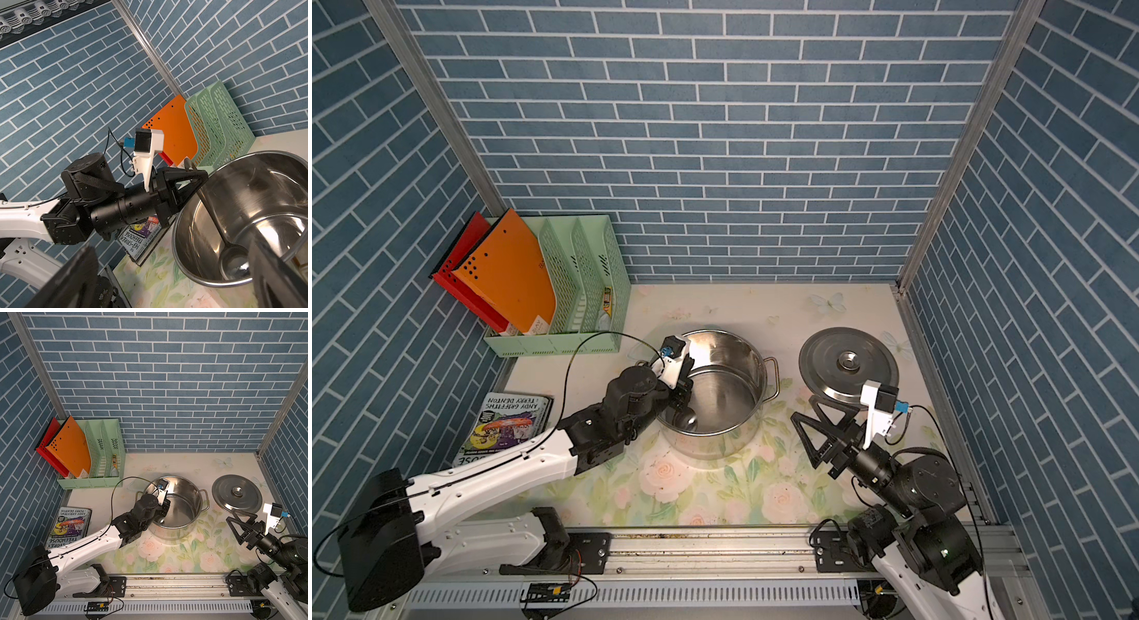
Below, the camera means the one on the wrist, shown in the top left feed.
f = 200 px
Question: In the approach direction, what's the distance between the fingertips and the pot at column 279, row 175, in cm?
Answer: 26.9 cm.

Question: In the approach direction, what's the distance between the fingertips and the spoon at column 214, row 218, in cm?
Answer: 24.8 cm.

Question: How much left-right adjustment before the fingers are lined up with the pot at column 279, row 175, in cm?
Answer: 22.5 cm right, more or less.

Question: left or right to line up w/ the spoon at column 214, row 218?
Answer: Confirmed: right.

